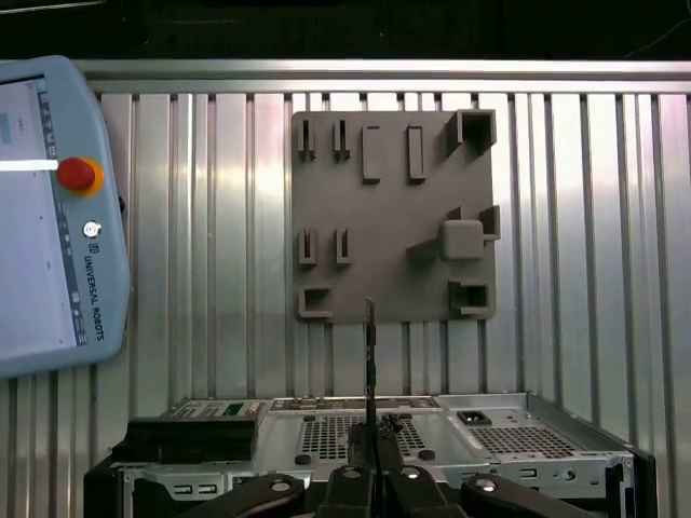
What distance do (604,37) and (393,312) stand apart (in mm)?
1381

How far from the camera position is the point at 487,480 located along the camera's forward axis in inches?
4.28

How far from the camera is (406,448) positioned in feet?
0.966

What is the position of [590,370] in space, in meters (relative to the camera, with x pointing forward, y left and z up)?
(0.442, -0.256, -0.110)

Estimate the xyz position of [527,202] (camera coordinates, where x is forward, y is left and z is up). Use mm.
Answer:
(450, -193, 66)

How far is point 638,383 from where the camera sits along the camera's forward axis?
0.442 meters

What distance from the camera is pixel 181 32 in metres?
1.248

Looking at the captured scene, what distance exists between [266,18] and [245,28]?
68 millimetres

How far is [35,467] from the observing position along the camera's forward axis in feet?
1.380

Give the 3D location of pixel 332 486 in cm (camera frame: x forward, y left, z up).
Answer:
(10.7, 0.3, -5.6)

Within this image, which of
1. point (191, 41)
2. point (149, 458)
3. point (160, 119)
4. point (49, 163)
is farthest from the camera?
point (191, 41)

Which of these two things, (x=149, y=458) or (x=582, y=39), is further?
(x=582, y=39)

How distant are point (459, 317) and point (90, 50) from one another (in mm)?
1364

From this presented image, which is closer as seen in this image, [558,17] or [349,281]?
[349,281]

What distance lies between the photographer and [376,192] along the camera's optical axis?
43.8cm

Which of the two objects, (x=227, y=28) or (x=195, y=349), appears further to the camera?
(x=227, y=28)

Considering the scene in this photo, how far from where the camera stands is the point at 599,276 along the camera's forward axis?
448mm

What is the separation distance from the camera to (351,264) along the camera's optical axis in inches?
17.13

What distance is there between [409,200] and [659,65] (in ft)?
1.041

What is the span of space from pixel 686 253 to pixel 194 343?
0.524 meters

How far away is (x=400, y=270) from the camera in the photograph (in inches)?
17.18

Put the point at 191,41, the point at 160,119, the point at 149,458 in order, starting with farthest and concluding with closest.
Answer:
1. the point at 191,41
2. the point at 160,119
3. the point at 149,458

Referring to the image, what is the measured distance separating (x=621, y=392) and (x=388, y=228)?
11.73 inches
